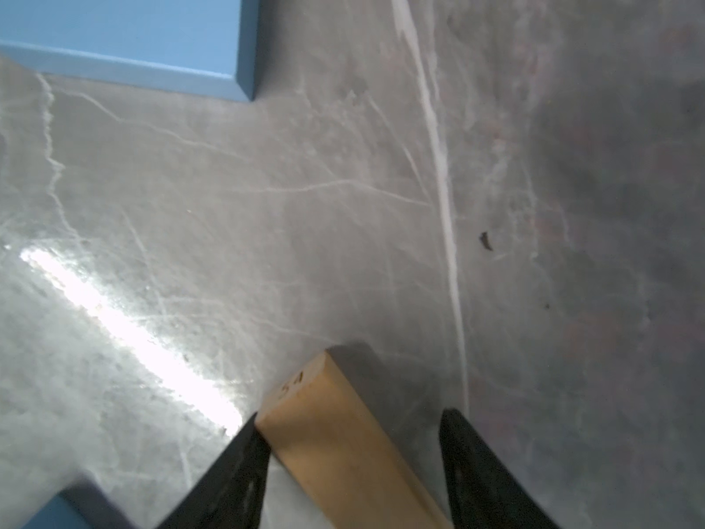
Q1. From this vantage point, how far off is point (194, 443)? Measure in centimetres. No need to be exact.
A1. 8 cm

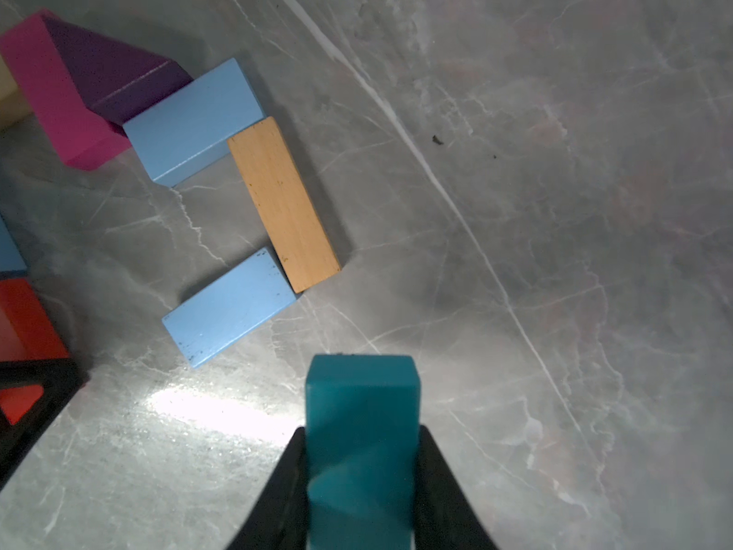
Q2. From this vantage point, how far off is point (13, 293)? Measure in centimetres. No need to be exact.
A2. 14 cm

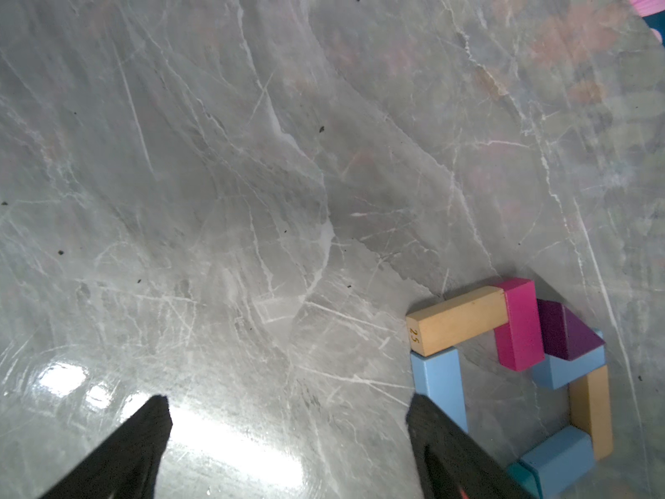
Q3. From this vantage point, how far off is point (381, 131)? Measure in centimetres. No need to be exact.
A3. 20 cm

